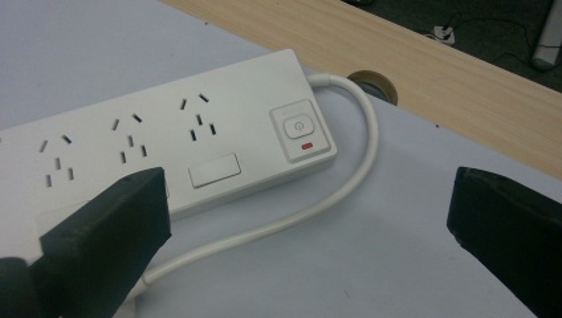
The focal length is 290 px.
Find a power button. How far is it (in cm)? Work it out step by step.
Location: (298, 126)
Edge pixels: (285, 131), (311, 122)
Size in pixels = sqrt((311 - 285)^2 + (131 - 122)^2) = 28 px
Physical size ≈ 1.8 cm
Depth = focal length * physical size / size in pixels = 290 * 1.8 / 28 = 18.6 cm
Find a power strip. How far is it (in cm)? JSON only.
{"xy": [227, 126], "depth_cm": 18.3}
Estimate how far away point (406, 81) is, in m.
0.253
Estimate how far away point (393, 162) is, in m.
0.202
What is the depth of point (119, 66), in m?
0.225
